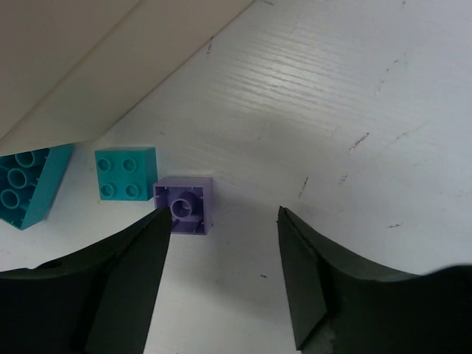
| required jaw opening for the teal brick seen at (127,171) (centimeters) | 4 |
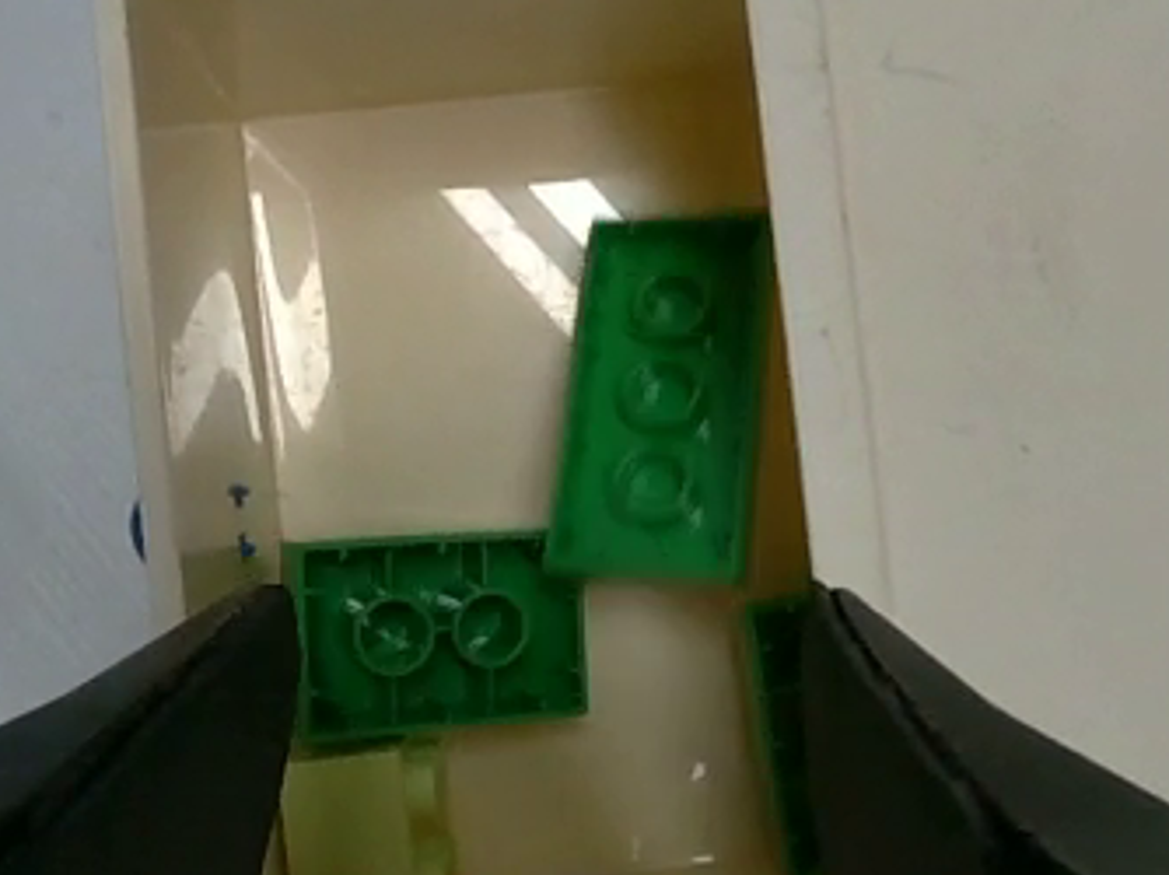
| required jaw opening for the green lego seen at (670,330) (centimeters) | 3 |
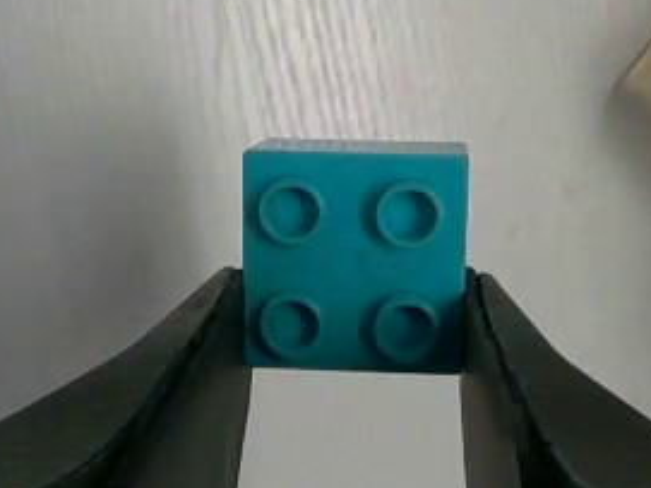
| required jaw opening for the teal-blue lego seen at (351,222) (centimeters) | 3 |
